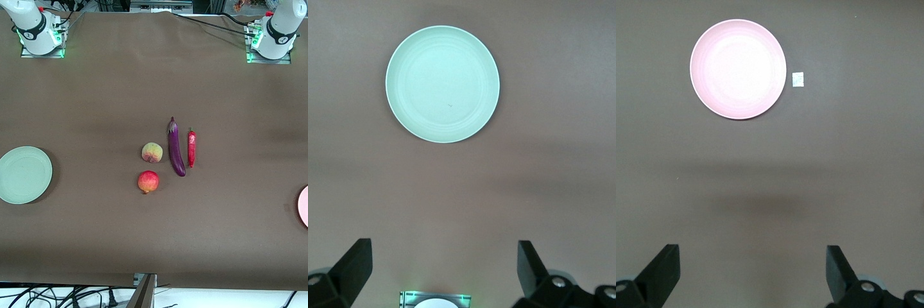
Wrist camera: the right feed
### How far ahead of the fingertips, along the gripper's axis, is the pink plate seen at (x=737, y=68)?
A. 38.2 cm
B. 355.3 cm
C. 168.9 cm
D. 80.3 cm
A

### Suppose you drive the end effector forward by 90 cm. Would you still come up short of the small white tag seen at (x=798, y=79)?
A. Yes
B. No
B

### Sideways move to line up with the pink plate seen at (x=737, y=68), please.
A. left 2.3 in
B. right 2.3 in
A

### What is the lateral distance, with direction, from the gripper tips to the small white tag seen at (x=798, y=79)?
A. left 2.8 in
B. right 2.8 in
B

